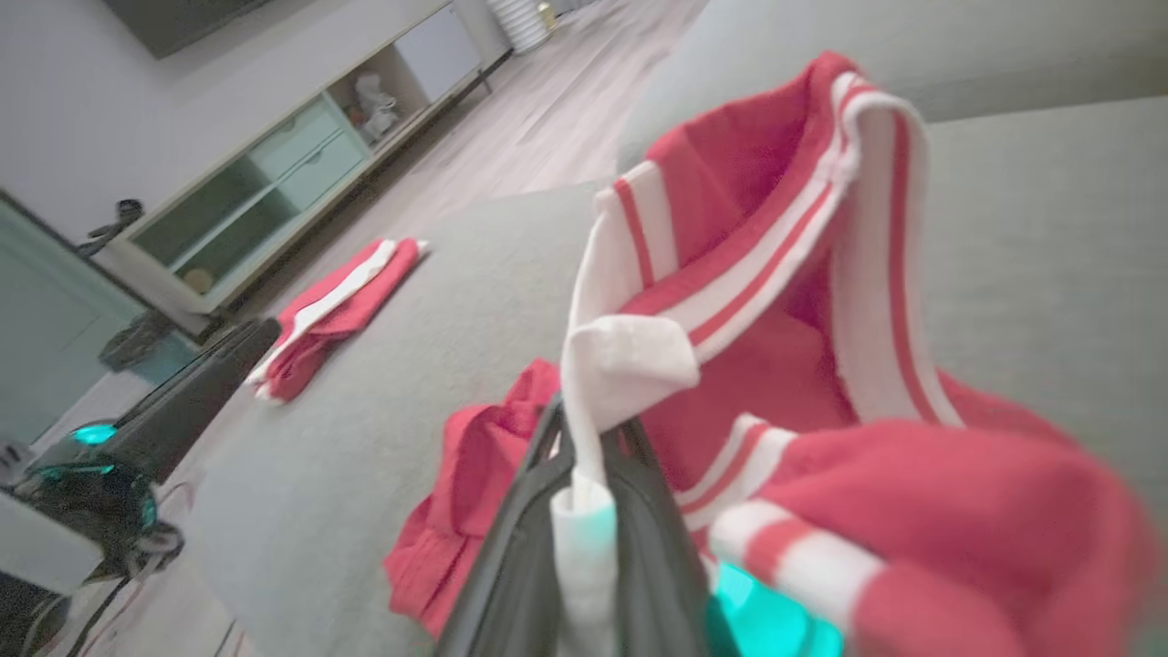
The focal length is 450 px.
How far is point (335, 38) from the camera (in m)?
2.236
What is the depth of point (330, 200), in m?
1.999
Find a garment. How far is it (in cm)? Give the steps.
Location: (334, 308)
Edges: (256, 386), (398, 242)
Size in pixels = √((398 − 256)² + (386 − 242)²) = 202 px
True size ≈ 20.4 cm
Distance = focal length × true size / size in pixels = 450 × 20.4 / 202 = 45.4 cm
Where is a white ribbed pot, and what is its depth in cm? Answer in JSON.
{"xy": [525, 26], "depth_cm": 298.3}
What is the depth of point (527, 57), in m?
2.985
